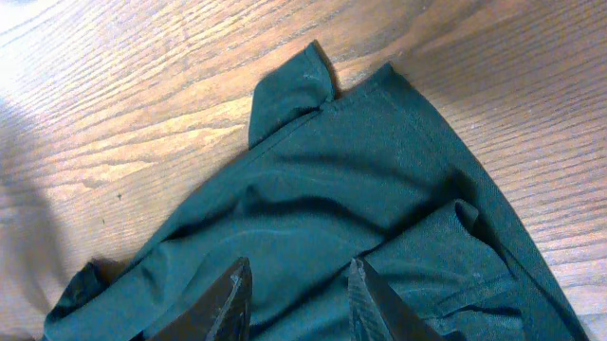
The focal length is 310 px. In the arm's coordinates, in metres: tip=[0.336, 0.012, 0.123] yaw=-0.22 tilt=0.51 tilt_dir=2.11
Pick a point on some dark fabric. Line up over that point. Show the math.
Dark fabric: at (358, 181)
Spot straight below the gripper: (368, 208)
Offset right in the picture ≈ -0.007 m
Offset up in the picture ≈ 0.019 m
Picture right, in the arm's axes = (cos(yaw), sin(yaw)) = (cos(-0.22), sin(-0.22)) = (0.976, -0.218)
Picture up, in the arm's axes = (-sin(yaw), cos(yaw)) = (0.218, 0.976)
Move = offset right × picture right + offset up × picture up = -0.007 × (0.976, -0.218) + 0.019 × (0.218, 0.976) = (-0.003, 0.020) m
New position = tip + move = (0.336, 0.012) + (-0.003, 0.020) = (0.333, 0.032) m
Distance to move = √((-0.003)² + 0.020²) = 0.02022 m
Lined up before moving (within 0.02 m)? 0.02022 ≥ 0.02, so no
